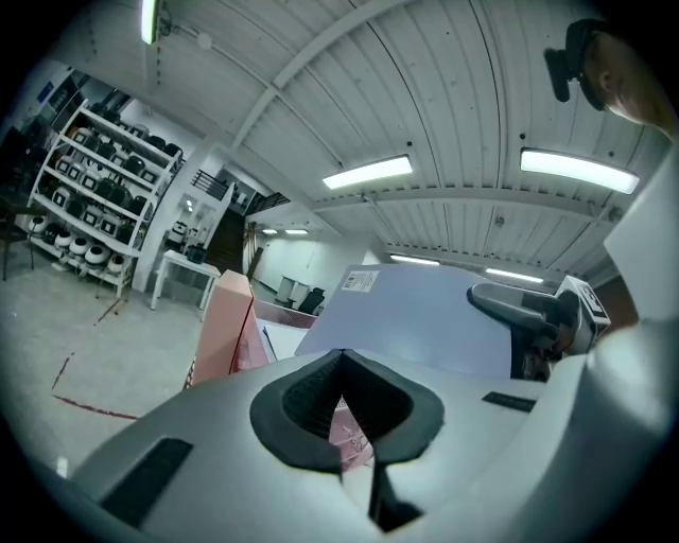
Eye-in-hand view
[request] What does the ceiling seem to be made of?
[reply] The ceiling seems to be made of ribbed metal panels.
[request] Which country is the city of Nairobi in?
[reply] Kenya
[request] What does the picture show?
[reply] A fisheye view over a gripper with black fingers shows a large indoor space with a pale blue-grey panel and a pink box-like object in front, a second gripper-like device on the right, and white shelves full of items on the left.
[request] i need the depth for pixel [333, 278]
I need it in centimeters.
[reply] 414 cm
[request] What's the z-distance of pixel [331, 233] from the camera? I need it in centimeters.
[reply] 469 cm
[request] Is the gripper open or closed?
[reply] The gripper's black fingertips are touching or nearly touching at the tips, so it looks closed.
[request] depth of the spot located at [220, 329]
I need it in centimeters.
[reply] 20 cm
